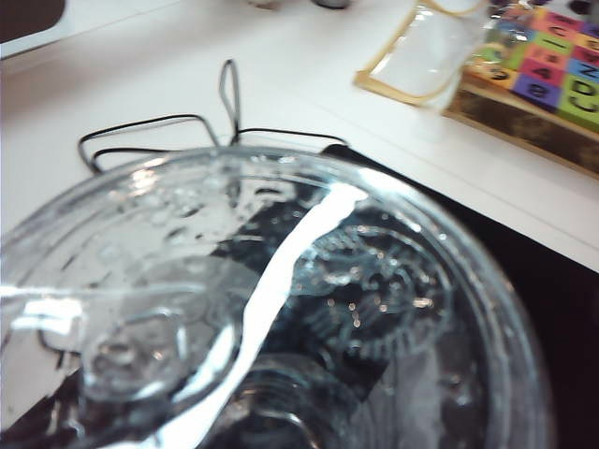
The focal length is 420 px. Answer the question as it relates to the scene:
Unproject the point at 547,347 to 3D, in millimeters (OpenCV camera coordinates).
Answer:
(172, 88, 306)

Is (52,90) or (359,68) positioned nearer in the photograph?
(52,90)

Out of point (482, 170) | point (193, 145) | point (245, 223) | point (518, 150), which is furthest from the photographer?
point (518, 150)

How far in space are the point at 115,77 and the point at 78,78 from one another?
0.119ft

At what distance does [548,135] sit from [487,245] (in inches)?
7.05

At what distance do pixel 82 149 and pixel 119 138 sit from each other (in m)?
0.032

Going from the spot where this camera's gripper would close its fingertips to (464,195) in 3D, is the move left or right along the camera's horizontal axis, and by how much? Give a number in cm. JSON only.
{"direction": "right", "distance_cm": 16.1}

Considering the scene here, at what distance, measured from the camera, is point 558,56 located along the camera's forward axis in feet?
1.686

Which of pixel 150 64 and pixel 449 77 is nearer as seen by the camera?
pixel 150 64

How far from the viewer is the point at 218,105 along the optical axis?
1.484 feet

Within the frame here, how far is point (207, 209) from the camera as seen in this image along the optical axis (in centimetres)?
34.6

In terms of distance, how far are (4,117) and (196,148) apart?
179 millimetres

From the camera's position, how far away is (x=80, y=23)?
52.3 centimetres

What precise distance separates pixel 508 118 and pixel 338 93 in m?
0.191

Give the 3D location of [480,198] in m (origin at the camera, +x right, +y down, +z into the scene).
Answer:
(0.167, -0.026, 0.411)

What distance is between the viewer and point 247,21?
59.3 centimetres

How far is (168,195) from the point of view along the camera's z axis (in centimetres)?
35.0

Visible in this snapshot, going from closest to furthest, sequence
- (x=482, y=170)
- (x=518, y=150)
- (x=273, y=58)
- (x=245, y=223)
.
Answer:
(x=245, y=223)
(x=482, y=170)
(x=518, y=150)
(x=273, y=58)

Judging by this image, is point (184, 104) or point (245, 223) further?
point (184, 104)

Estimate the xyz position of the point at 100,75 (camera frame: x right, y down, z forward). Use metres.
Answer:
(-0.221, -0.161, 0.456)

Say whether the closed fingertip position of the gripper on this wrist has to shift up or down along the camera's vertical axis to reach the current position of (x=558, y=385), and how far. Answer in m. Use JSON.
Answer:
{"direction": "down", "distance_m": 0.070}

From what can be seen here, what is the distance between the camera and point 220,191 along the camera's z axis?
0.355 m

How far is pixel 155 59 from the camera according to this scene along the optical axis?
0.494 metres

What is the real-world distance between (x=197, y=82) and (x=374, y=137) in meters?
0.206

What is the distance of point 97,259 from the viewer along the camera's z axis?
315mm

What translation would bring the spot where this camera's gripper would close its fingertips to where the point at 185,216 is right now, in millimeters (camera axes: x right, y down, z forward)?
(-88, -45, 247)

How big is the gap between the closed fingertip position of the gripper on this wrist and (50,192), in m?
0.320
